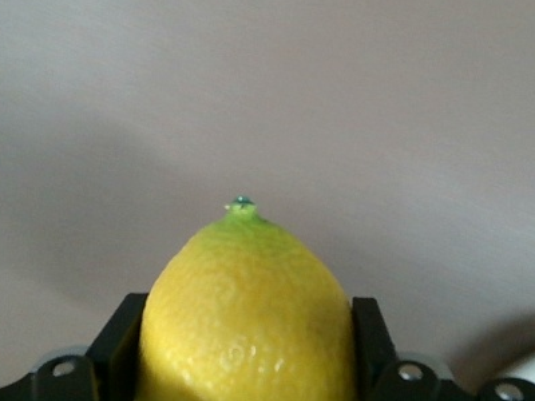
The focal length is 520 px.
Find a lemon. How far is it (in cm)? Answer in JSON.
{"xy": [246, 341], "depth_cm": 12.6}
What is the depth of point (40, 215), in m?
0.251
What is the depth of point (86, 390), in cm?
10.4
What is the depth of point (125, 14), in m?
0.253
